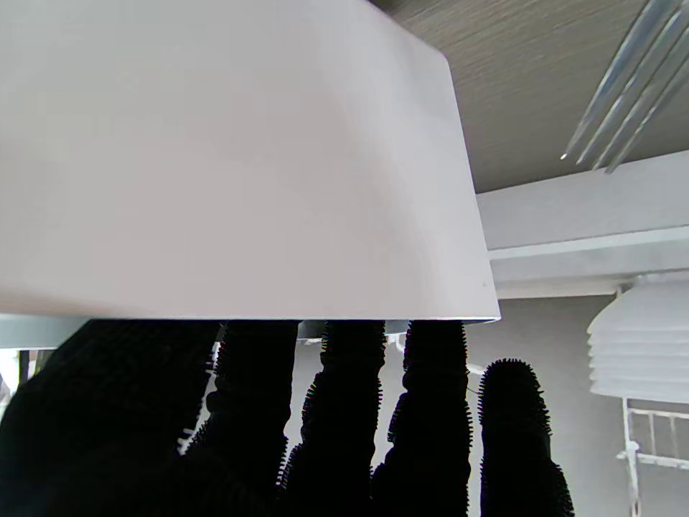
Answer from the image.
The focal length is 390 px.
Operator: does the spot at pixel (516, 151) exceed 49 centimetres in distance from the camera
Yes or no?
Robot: No.
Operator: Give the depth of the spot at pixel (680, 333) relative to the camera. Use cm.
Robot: Approximately 27.1 centimetres.
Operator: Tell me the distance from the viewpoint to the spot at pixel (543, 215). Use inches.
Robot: It's 13.7 inches away.
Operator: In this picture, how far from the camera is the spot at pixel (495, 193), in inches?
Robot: The depth is 14.9 inches.
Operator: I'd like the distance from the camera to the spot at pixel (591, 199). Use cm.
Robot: Its depth is about 33.0 centimetres.
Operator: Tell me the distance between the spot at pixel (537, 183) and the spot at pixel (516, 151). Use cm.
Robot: I'd say 7.4 centimetres.
